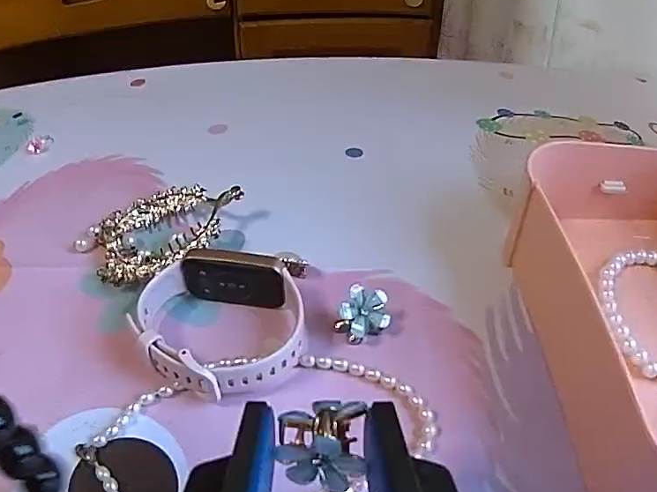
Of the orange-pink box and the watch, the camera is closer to the orange-pink box.
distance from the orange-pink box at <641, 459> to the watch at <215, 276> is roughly 6.7 inches
